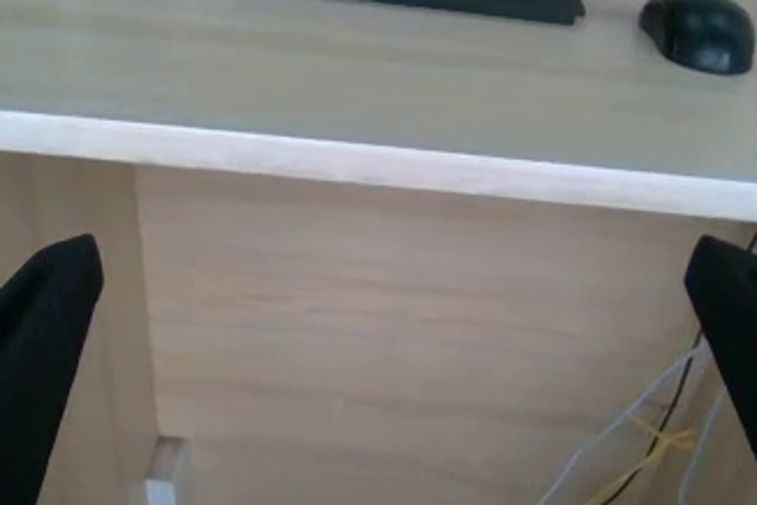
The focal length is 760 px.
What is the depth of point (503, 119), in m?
0.341
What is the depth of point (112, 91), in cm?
32.9
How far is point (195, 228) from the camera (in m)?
0.846
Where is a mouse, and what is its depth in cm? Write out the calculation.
Location: (697, 22)
Endpoints: (639, 21), (753, 40)
Apparent size = sqrt((753 - 639)^2 + (40 - 21)^2) = 116 px
Actual size ≈ 6.6 cm
Distance = focal length * actual size / apparent size = 760 * 6.6 / 116 = 43.2 cm
